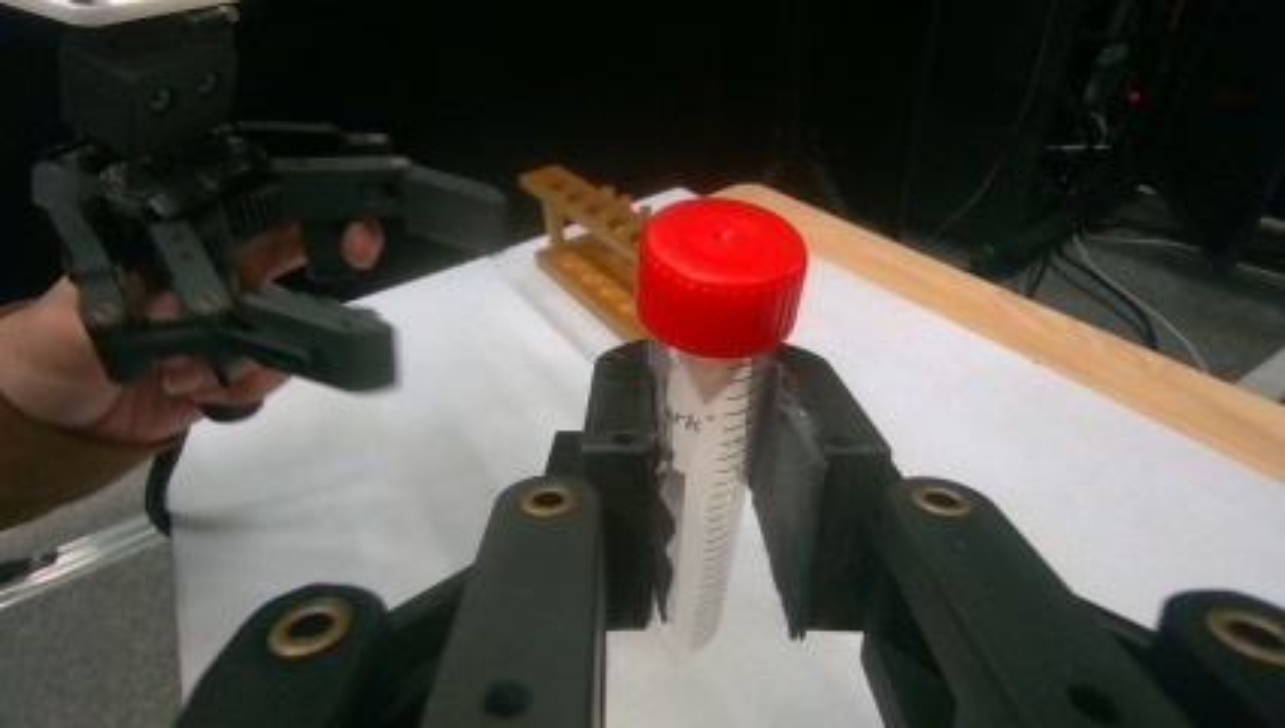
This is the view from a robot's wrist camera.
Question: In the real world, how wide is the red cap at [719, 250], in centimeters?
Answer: 1.9 cm

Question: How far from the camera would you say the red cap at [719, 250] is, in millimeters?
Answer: 77 mm

